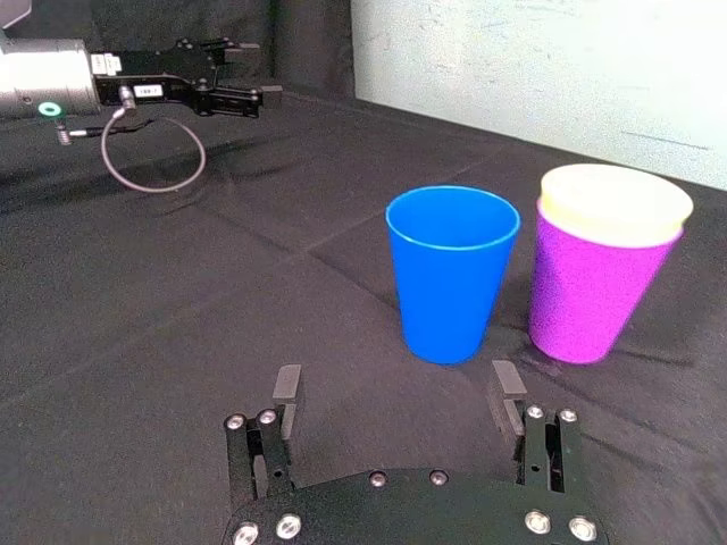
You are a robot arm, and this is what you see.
object length the blue cup @ 451,274 (cm) ... 9.4
required jaw opening for the blue cup @ 451,274 (cm) ... 5.6
estimated depth of the purple cup @ 596,290 (cm) ... 20.6
